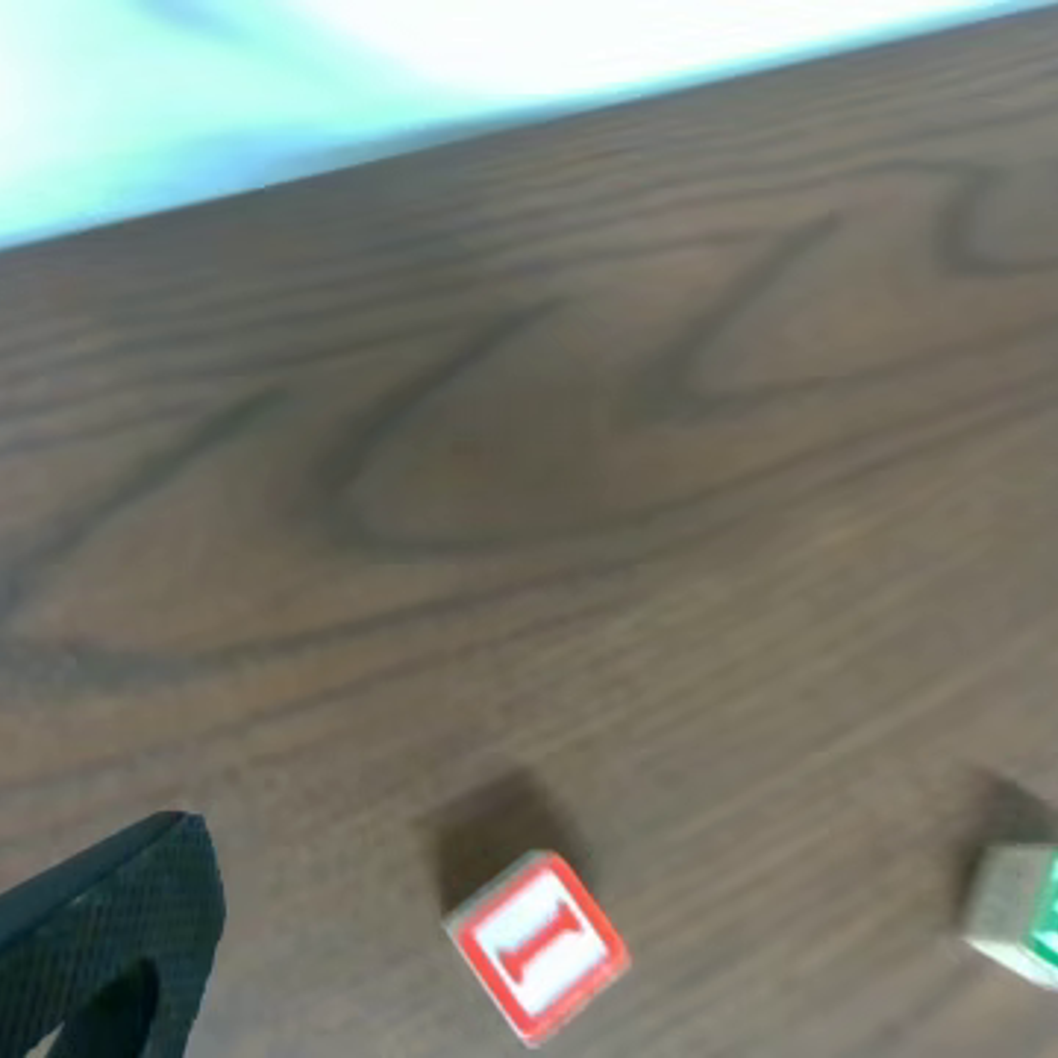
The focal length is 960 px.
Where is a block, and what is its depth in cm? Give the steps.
Position in the image: (533, 936)
Opposite edges: (493, 883), (583, 1003)
Span in pixels = √((583 − 493)² + (1003 − 883)²) = 150 px
True span ≈ 3.4 cm
Distance from the camera = focal length × true span / span in pixels = 960 × 3.4 / 150 = 21.8 cm
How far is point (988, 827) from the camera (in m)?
0.29
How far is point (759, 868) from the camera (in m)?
0.27
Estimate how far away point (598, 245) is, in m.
0.32
